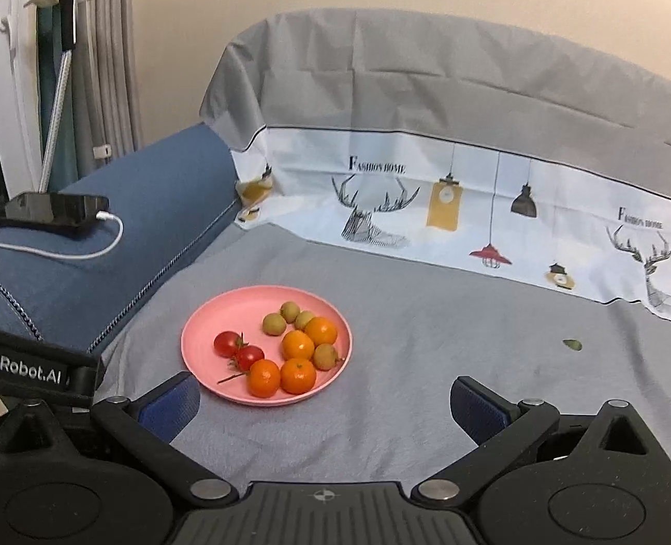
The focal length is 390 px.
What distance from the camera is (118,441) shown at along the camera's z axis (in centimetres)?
6.6

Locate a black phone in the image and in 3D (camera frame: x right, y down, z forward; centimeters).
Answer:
(53, 209), at (-33.9, -8.0, 37.2)

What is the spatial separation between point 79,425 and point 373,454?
12.40 inches

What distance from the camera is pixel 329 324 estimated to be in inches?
17.89

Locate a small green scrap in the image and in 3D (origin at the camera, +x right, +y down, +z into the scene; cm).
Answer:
[571,345], at (34.2, 10.2, 47.8)

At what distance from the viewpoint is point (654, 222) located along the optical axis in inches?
25.13

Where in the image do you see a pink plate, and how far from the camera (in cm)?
[209,338], 44.7 cm

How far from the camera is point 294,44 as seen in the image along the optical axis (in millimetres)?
708

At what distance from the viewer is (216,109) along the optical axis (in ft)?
2.539

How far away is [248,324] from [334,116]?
1.563 feet

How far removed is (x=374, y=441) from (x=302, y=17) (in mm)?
793

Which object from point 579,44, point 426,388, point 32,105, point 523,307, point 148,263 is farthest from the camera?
point 32,105

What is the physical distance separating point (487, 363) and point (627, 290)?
37.6cm

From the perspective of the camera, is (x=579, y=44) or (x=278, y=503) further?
(x=579, y=44)

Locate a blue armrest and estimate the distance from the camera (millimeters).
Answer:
(165,207), 519 millimeters

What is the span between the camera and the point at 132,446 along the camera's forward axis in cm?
6.5

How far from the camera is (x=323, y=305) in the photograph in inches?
19.58

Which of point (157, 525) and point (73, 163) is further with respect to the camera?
point (73, 163)

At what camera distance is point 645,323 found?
0.490 metres

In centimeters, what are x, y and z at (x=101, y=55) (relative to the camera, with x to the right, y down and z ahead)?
(-62.4, -59.5, 78.2)

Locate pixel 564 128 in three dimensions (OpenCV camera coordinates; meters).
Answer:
(0.474, -0.301, 0.662)
